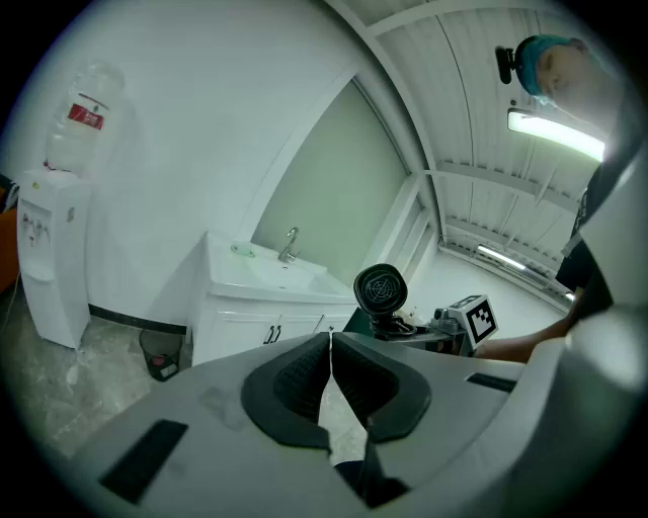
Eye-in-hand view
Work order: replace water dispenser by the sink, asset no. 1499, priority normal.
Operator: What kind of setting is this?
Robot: A white-walled room with a sink
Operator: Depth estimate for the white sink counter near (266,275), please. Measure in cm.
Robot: 91.9 centimeters.
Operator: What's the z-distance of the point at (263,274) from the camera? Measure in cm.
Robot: 90.1 centimeters.
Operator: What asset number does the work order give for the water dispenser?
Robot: The work order gives asset number 1499 for the water dispenser.
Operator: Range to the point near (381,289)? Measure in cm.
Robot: 19.0 centimeters.
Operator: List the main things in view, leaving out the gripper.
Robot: Water dispenser with bottle, trash bin, sink cabinet, faucet, round black object, black-and-white patterned marker, ceiling lights, person
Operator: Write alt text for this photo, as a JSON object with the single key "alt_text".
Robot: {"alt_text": "Fisheye view past black gripper jaws of a white room with a sink, a water dispenser and a person at the right"}
